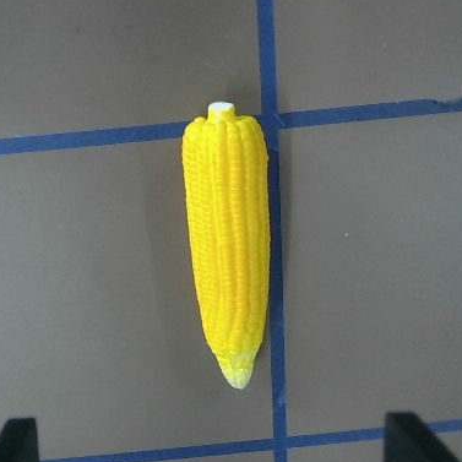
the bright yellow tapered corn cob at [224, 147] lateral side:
Right.
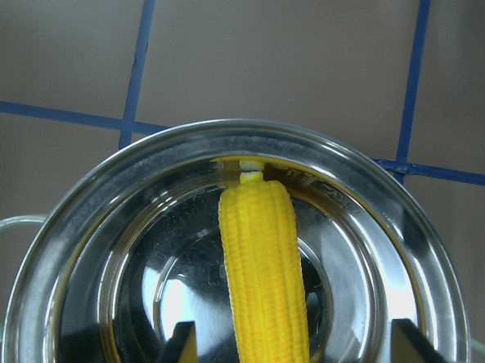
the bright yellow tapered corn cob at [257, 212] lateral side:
Left.
